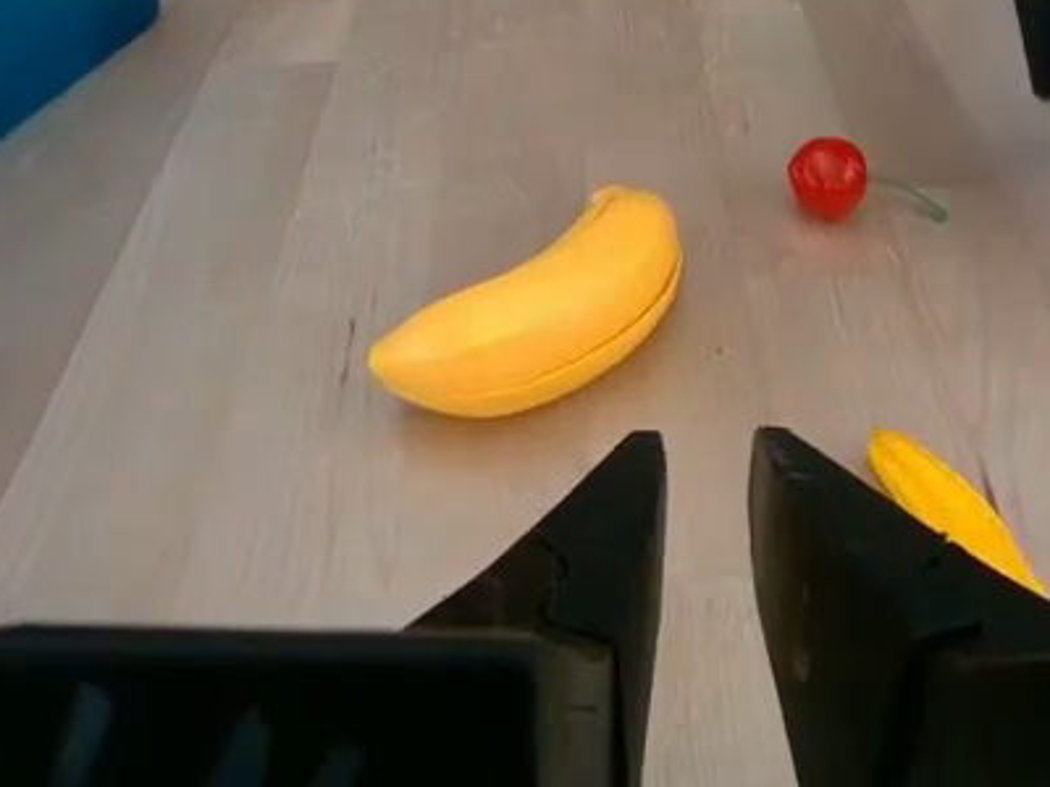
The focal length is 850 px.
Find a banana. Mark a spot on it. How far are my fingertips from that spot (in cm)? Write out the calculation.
Where the fingertips would meet: at (700, 471), depth ≈ 11.0 cm
Banana: at (536, 313), depth ≈ 20.5 cm
Forward = object depth - fingertip depth = 20.5 - 11.0 = 9.5 cm
Right of the fingertips ≈ -3.1 cm
Down from the fingertips ≈ -2.1 cm
Straight-line distance = √(forward² + right² + down²) = √(9.5² + (-3.1)² + (-2.1)²) = 10.2 cm
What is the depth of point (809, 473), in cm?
9.0
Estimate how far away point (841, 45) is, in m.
0.346
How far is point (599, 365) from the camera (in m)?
0.216
